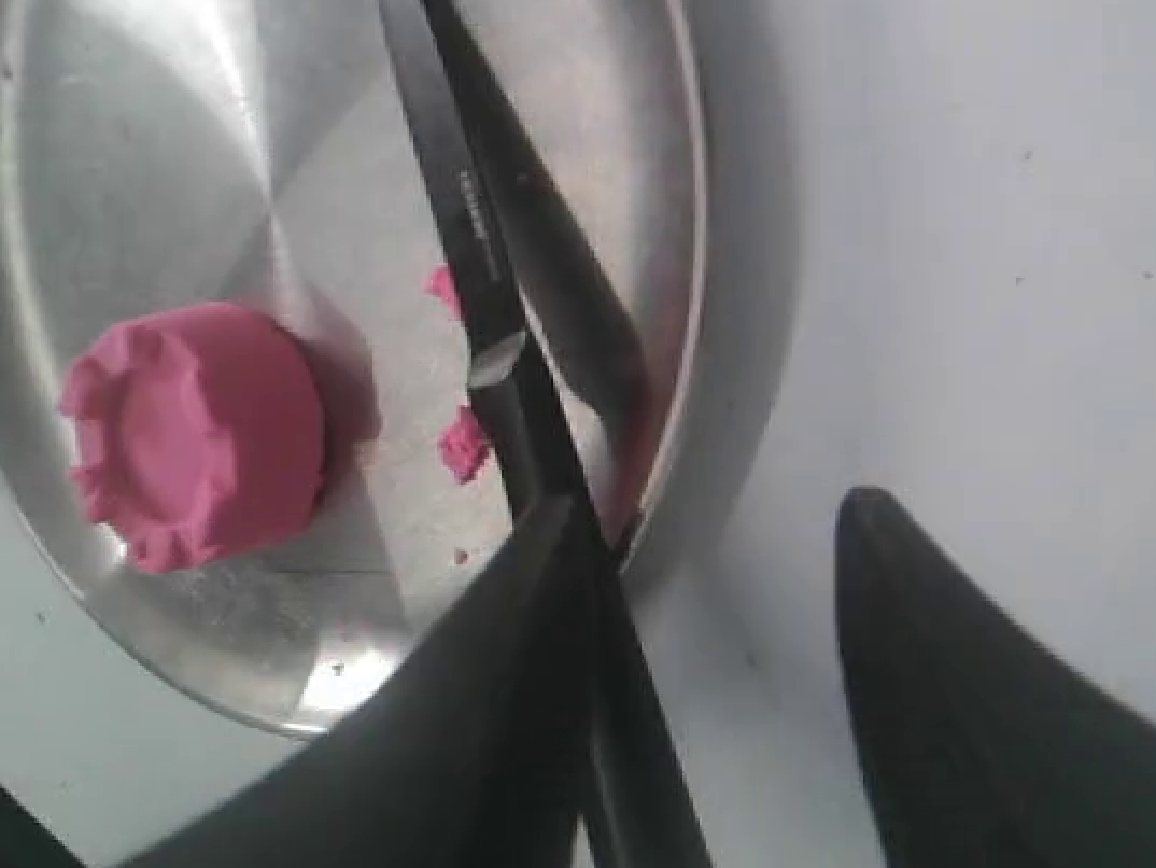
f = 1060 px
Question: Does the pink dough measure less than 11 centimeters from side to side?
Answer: Yes

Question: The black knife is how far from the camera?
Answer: Around 23.1 centimeters

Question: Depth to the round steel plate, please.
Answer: Around 28.2 centimeters

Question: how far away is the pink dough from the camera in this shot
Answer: Around 25.2 centimeters

